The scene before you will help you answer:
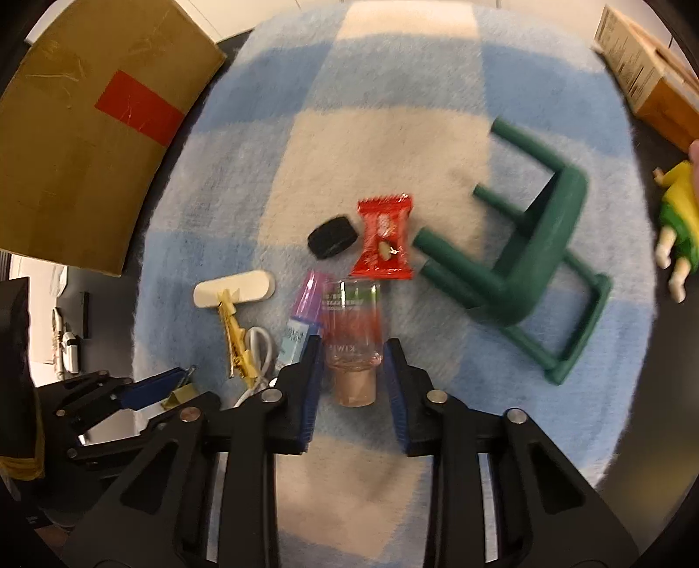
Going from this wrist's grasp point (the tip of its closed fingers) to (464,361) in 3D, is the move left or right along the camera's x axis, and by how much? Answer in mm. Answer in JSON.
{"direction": "right", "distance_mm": 54}

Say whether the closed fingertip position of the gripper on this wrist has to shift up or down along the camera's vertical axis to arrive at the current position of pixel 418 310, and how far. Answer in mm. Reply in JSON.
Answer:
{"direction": "up", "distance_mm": 20}

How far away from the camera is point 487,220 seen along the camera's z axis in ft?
0.404

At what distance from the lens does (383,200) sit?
129 mm

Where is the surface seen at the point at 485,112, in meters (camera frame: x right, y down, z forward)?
(0.084, -0.102, 0.130)

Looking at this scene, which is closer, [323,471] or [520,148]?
[520,148]

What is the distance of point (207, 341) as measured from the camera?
0.516 ft

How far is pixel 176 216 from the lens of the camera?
0.600ft

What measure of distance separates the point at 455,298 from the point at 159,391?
0.629 ft

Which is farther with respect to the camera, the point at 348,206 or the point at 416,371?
the point at 348,206

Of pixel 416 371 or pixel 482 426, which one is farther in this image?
pixel 416 371

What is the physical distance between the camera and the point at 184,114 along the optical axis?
20.9 centimetres

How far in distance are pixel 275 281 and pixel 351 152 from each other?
3.46 inches

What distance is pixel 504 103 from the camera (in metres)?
0.127

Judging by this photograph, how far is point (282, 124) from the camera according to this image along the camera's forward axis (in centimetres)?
16.7

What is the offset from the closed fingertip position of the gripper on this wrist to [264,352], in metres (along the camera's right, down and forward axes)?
(-0.049, 0.006, 0.012)

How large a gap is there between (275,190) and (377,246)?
80mm

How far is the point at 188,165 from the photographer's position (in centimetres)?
19.0

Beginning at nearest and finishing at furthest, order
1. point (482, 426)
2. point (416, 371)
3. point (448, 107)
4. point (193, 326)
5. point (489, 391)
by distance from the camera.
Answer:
point (482, 426) → point (416, 371) → point (489, 391) → point (448, 107) → point (193, 326)

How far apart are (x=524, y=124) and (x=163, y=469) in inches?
8.97

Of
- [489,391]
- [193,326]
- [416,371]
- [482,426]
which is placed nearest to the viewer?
[482,426]

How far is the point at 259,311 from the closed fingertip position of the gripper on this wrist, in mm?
60

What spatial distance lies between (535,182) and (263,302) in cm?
17.1

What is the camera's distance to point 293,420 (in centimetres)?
6.8

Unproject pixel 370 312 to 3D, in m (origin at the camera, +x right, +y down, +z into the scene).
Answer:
(0.008, 0.015, 0.112)

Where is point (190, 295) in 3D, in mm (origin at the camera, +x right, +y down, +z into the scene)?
(-113, 13, 166)

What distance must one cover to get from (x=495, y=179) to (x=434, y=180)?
35 millimetres
